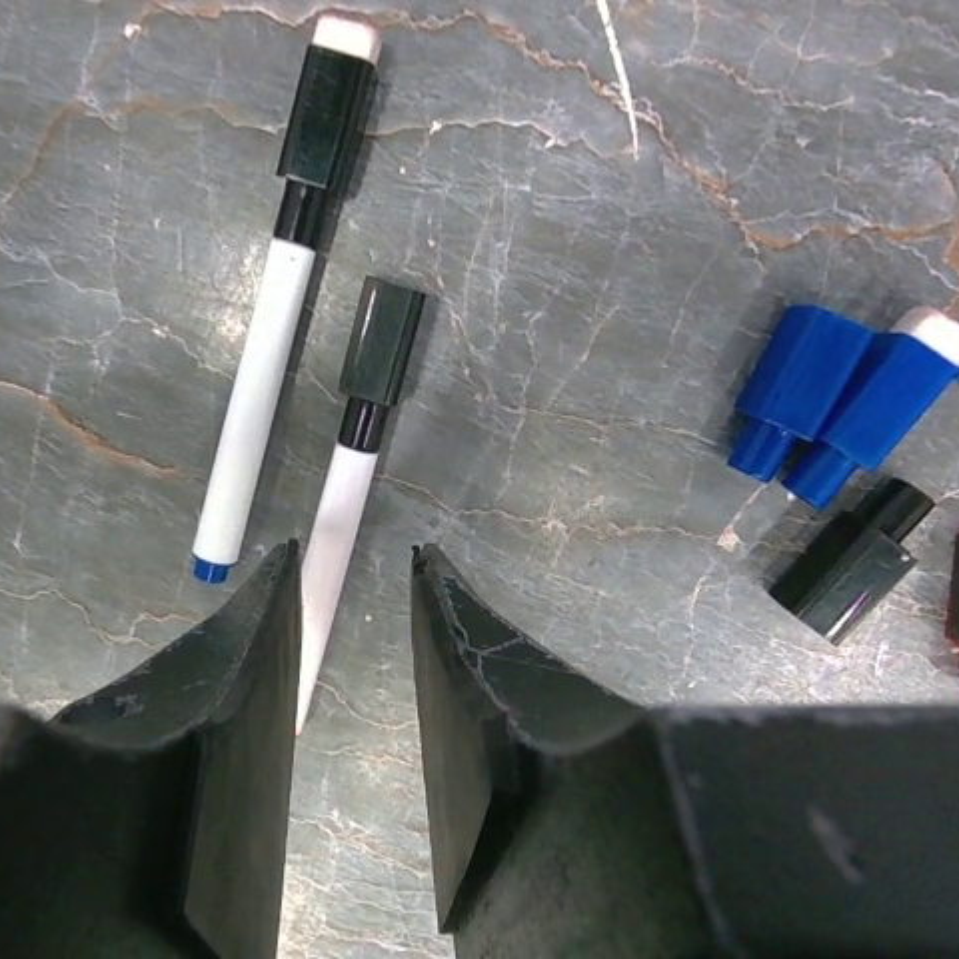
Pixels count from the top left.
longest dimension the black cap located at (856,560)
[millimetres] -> 33 mm
